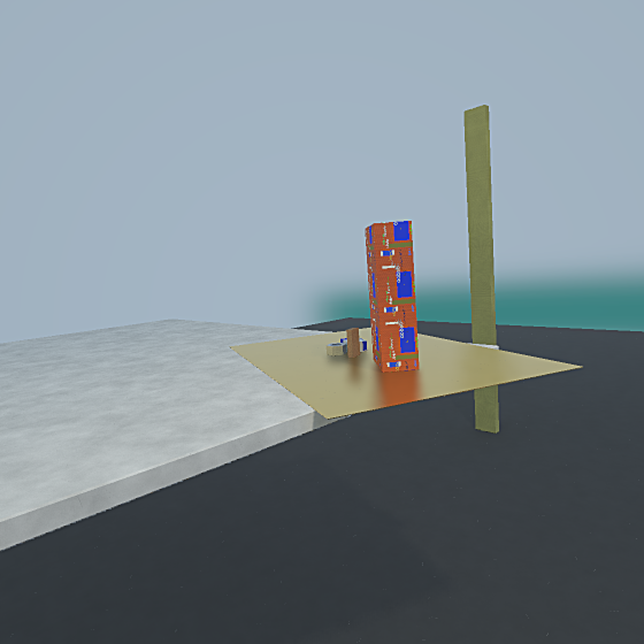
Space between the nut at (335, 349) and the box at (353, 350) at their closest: 26 mm
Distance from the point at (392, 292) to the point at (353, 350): 203 mm
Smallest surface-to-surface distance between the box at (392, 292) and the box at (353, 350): 52 mm
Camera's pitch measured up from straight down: 83°
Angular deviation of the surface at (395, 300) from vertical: 0°
